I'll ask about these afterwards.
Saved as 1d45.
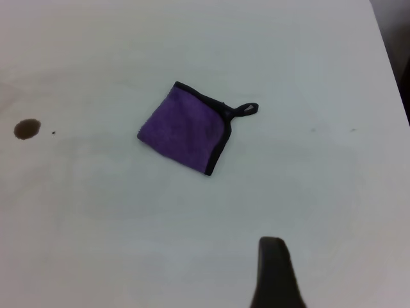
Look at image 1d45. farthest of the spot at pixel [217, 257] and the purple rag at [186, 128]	purple rag at [186, 128]
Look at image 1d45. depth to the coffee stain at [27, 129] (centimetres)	55.5
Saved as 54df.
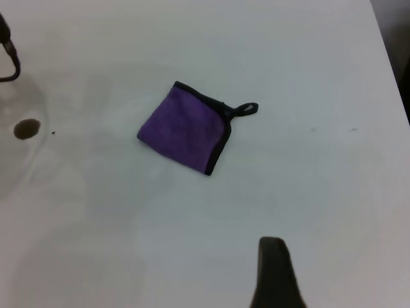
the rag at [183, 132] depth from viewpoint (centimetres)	54.8
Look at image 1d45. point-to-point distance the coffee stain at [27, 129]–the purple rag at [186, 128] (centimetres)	22.4
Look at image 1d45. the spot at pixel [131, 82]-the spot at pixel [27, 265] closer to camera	spot at pixel [27, 265]
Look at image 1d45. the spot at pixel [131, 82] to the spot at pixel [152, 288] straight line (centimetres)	31.1
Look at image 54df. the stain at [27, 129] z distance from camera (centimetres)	55.5
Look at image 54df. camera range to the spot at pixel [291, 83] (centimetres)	61.3
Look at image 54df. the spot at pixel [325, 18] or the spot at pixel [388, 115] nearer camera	spot at pixel [388, 115]
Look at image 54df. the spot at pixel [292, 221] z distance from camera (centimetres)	49.5
